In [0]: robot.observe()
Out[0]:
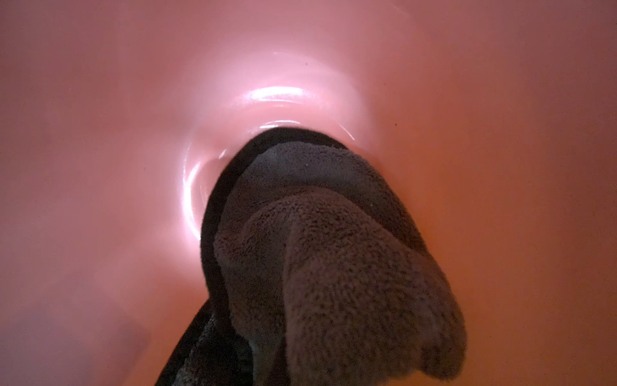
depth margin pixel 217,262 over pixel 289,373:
57 mm
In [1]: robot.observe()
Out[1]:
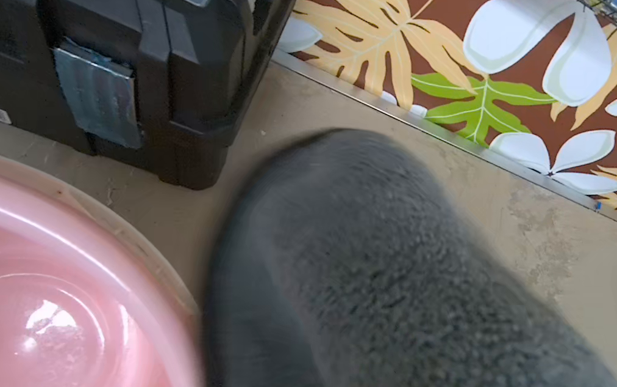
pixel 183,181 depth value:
416 mm
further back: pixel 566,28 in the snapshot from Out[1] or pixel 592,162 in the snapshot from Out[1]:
pixel 592,162 in the snapshot from Out[1]
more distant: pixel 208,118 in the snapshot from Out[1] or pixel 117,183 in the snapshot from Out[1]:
pixel 117,183 in the snapshot from Out[1]
